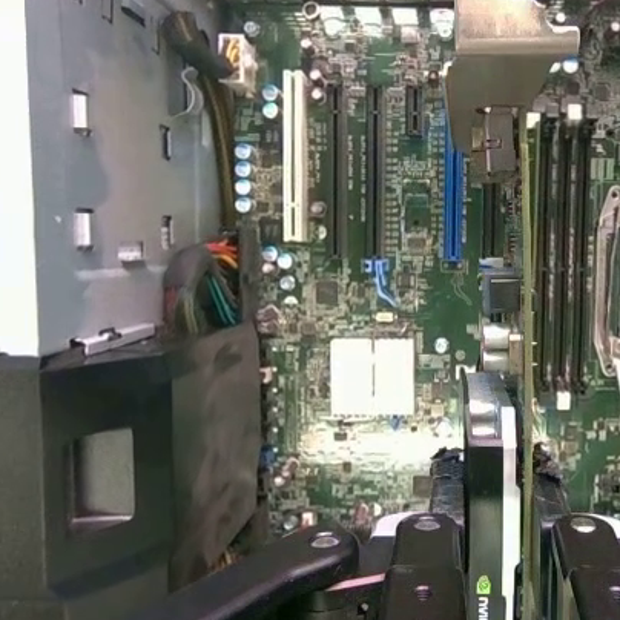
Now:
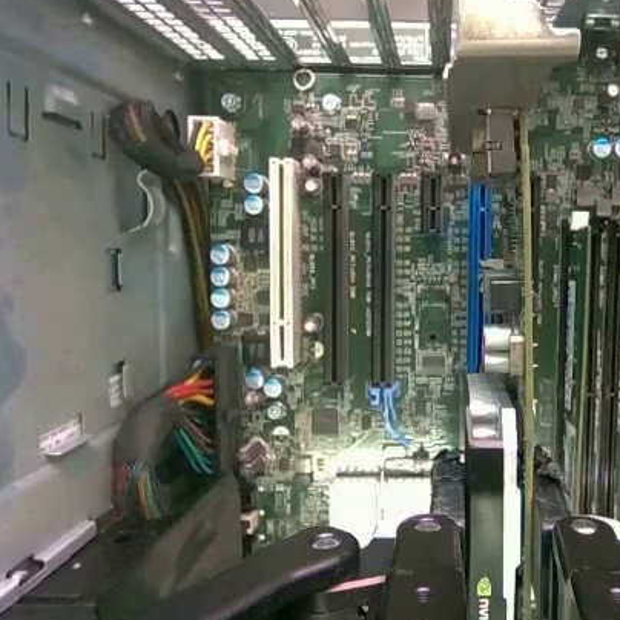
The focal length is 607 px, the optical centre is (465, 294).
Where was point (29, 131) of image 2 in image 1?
[113, 17]
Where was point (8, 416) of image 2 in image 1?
[100, 218]
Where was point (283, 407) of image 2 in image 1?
[292, 280]
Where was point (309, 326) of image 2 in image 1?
[314, 212]
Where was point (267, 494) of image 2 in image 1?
[279, 354]
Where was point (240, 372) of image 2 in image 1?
[257, 249]
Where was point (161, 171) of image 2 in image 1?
[203, 67]
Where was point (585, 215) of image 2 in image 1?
[537, 116]
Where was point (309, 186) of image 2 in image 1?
[315, 94]
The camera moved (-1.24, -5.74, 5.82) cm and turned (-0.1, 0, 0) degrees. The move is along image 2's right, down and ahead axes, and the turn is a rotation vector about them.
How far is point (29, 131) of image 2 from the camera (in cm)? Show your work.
In image 1: (113, 17)
Lens distortion: too large to triangulate
Estimated depth ≈ 15.8 cm
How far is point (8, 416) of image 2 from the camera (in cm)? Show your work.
In image 1: (100, 218)
Lens distortion: too large to triangulate
Estimated depth ≈ 15.0 cm
